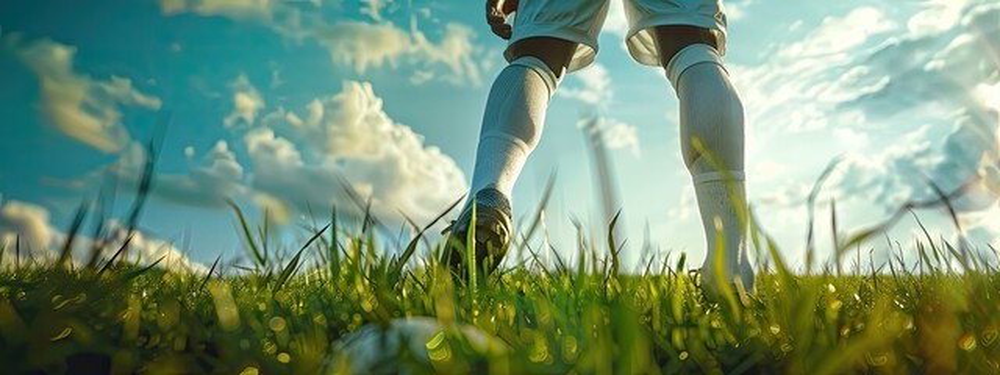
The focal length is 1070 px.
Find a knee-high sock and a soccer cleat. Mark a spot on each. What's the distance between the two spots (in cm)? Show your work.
Knee-high sock: at (721, 142), depth ≈ 188.9 cm
Soccer cleat: at (483, 233), depth ≈ 181.5 cm
Difference across the image ≈ 44.8 cm
Depth difference = 188.9 − 181.5 = 7.4 cm
Straight-line distance = √(difference across the image² + depth difference²) = √(44.8² + 7.4²) = 45.4 cm
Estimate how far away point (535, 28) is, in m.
2.140
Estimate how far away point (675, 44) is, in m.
2.045
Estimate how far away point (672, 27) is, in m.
2.038
